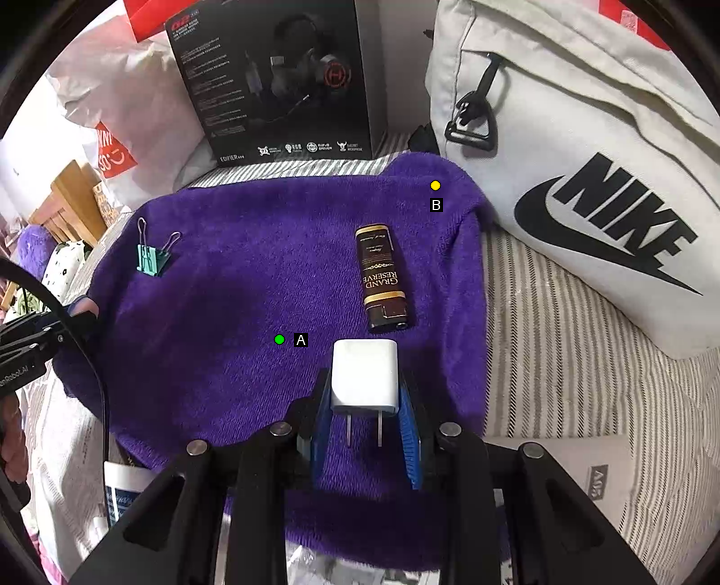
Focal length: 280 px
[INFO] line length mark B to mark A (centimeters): 13.9
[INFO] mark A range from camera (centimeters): 15.7
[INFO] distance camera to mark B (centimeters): 16.6
